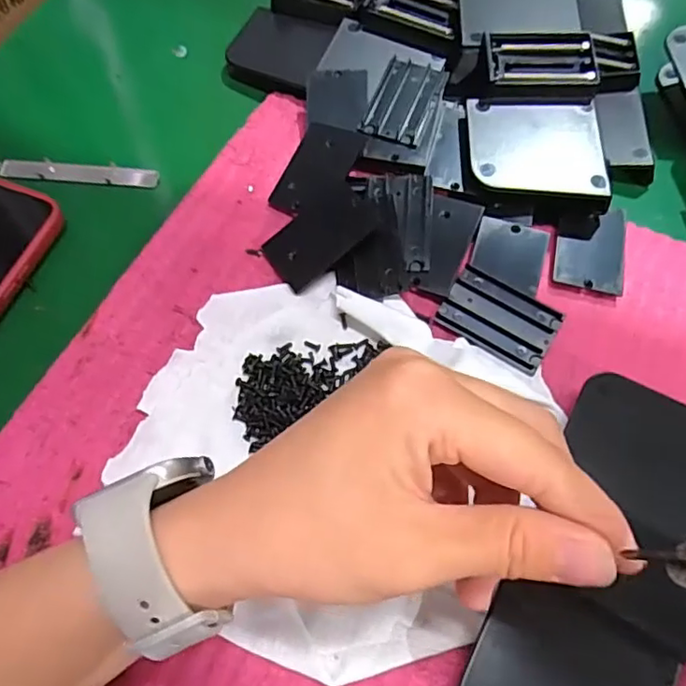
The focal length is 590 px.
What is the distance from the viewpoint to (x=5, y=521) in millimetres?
251

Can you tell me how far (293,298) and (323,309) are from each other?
16 mm

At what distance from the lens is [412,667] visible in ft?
0.758

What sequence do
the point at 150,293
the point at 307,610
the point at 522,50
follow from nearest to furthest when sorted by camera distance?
the point at 307,610 → the point at 150,293 → the point at 522,50

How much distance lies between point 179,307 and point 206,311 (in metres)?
0.015

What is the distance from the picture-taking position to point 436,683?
229 millimetres

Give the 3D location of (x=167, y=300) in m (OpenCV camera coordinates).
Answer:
(-0.088, -0.021, 0.297)

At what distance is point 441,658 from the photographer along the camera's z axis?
0.232 metres

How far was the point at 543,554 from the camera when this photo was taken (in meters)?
0.165

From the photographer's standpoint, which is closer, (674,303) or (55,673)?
(55,673)

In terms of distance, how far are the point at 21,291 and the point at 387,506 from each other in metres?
0.239

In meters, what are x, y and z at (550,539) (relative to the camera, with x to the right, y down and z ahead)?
(0.057, 0.054, 0.164)

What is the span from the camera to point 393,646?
23.0 cm

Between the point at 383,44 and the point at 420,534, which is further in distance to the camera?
the point at 383,44

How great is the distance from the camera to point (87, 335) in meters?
0.288

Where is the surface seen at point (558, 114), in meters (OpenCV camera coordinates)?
(0.116, -0.123, 0.320)

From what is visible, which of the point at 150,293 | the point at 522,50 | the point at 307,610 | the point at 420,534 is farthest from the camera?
the point at 522,50

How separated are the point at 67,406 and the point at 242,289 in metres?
0.099

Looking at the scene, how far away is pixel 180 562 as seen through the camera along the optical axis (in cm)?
16.9

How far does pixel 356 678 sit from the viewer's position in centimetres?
22.5

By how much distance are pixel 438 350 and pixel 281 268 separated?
9.1 centimetres

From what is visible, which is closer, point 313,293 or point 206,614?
point 206,614
